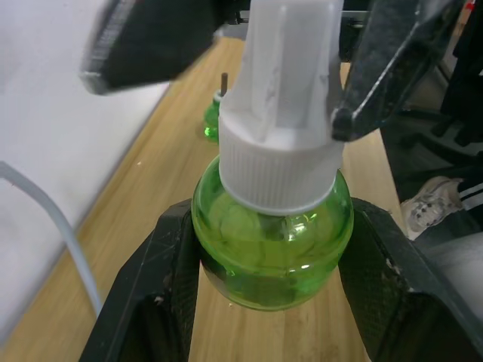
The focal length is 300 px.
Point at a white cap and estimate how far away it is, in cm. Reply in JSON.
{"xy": [281, 113], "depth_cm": 5.2}
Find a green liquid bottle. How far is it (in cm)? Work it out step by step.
Location: (272, 242)
Opposite edges: (194, 227), (345, 246)
Size in the image = √((345 - 194)² + (246 - 227)²) = 152 px
Real size ≈ 3.6 cm
Distance from the camera = focal length · real size / size in the image = 300 · 3.6 / 152 = 7.1 cm
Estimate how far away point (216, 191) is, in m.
0.069
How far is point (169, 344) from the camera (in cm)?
6.2
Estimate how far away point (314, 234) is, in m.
0.067
